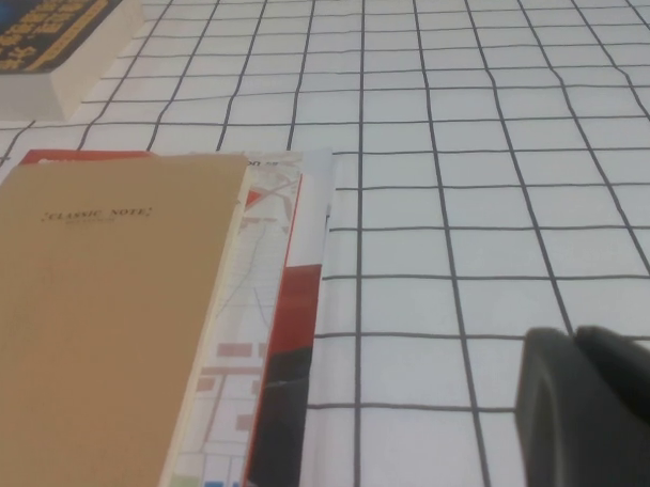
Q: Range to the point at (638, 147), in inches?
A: 16.0 inches.
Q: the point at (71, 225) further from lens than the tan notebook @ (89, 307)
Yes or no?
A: Yes.
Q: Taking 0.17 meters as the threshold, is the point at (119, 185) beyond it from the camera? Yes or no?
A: Yes.
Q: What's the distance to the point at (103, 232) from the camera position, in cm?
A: 32.2 centimeters.
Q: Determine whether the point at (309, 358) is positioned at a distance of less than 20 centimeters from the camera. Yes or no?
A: No.
